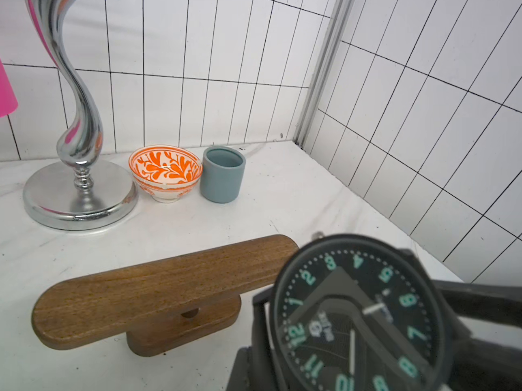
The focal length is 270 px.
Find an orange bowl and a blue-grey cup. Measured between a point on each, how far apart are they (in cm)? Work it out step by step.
Orange bowl: at (166, 168), depth ≈ 48.6 cm
Blue-grey cup: at (212, 178), depth ≈ 45.9 cm
Offset across the image ≈ 8.8 cm
Depth offset = 48.6 − 45.9 = 2.7 cm
Distance = √(offset across the image² + depth offset²) = √(8.8² + 2.7²) = 9.2 cm
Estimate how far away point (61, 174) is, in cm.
40.5
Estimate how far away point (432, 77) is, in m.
0.548
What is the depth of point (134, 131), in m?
0.571
